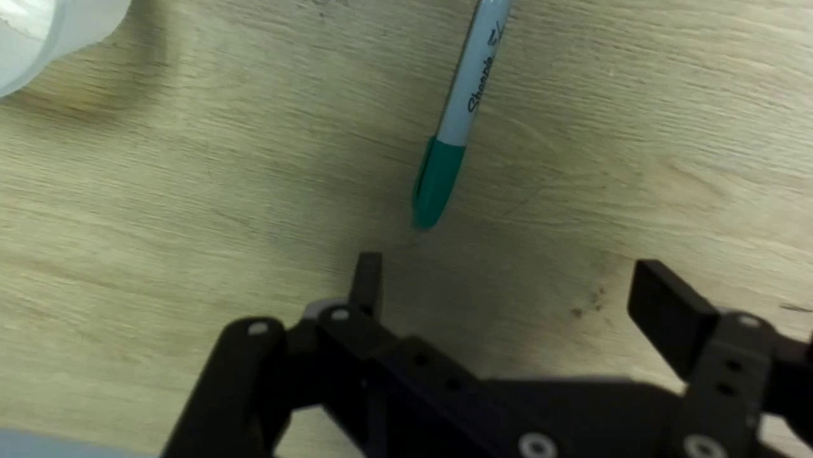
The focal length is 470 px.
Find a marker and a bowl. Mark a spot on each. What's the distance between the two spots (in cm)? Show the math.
Marker: pixel (454, 120), depth ≈ 25.0 cm
Bowl: pixel (88, 23), depth ≈ 19.8 cm
Gap in the image plane ≈ 16.3 cm
Depth gap = 25.0 - 19.8 = 5.2 cm
Total distance = √(gap in the image plane² + depth gap²) = √(16.3² + 5.2²) = 17.1 cm
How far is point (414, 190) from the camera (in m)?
0.284
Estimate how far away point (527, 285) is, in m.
0.320
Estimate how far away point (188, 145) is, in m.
0.274
